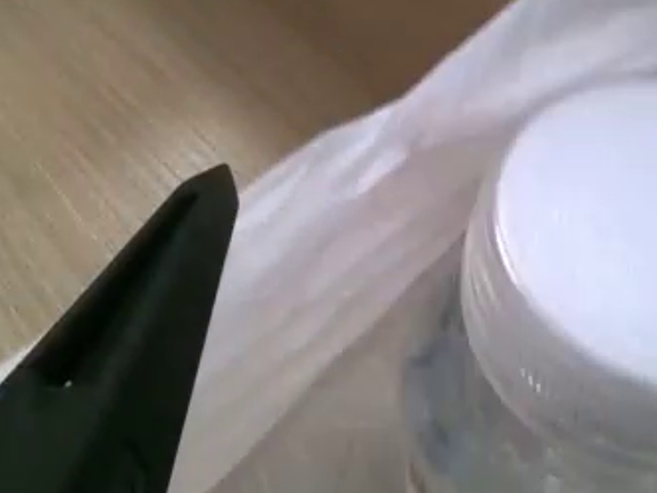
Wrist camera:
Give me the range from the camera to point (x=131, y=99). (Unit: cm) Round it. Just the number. 30
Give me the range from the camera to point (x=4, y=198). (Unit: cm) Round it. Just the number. 28
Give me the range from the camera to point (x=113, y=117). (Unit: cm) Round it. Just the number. 30
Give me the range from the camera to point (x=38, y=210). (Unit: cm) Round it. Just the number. 27
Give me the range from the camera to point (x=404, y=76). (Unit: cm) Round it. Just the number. 29
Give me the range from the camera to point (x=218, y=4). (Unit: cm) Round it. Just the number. 33
